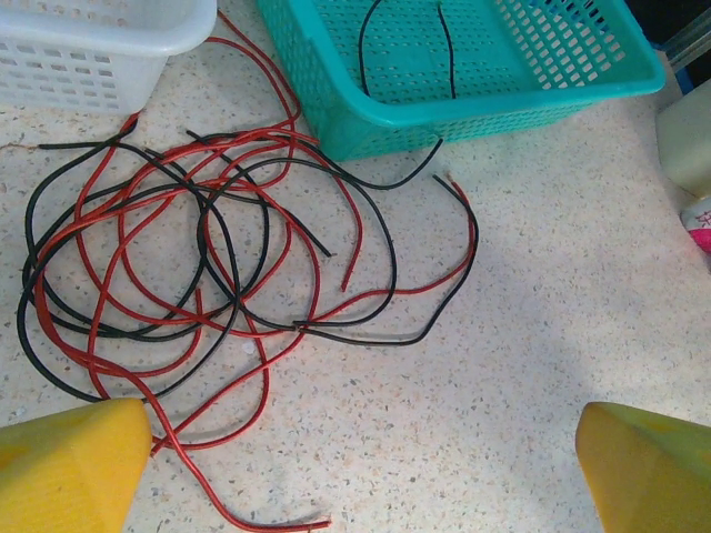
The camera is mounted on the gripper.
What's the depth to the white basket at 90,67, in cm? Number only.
22.1
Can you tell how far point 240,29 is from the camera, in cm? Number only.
35.4
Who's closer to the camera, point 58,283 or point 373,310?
point 58,283
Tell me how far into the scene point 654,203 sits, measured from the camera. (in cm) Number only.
50.5
